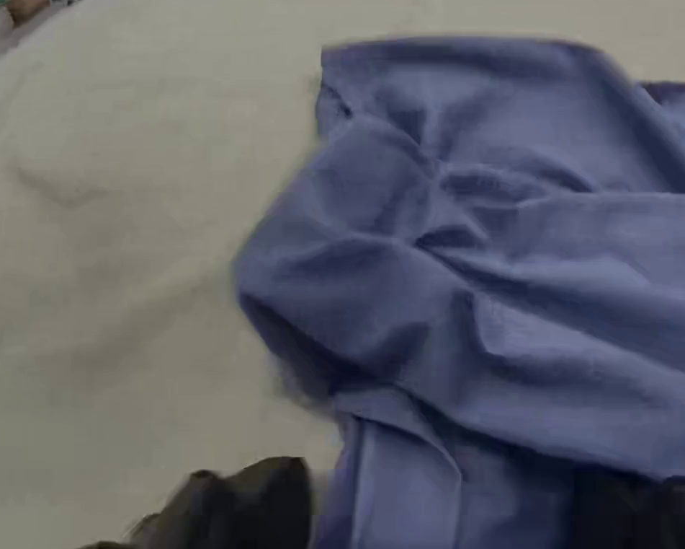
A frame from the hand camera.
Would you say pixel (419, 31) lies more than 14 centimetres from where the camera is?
Yep
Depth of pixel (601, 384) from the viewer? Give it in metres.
0.114 metres
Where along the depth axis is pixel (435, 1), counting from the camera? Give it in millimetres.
314 millimetres
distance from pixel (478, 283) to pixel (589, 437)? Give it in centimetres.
6.5 centimetres
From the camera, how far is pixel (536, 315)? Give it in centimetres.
11.5 centimetres
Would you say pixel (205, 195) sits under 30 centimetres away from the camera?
Yep
